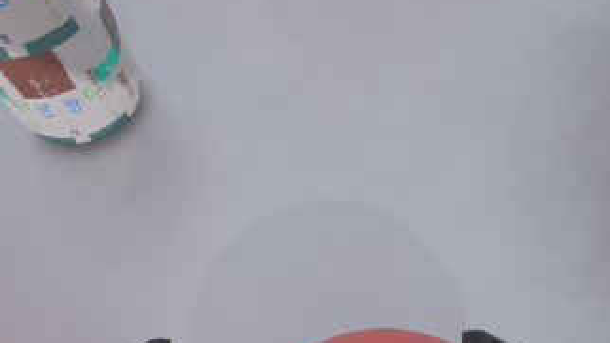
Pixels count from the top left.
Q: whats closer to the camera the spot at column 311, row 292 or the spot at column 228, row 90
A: spot at column 311, row 292
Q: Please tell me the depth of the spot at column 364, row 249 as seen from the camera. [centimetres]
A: 25.7
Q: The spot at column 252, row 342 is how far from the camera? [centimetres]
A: 23.8
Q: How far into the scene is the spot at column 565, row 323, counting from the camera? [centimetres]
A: 23.9
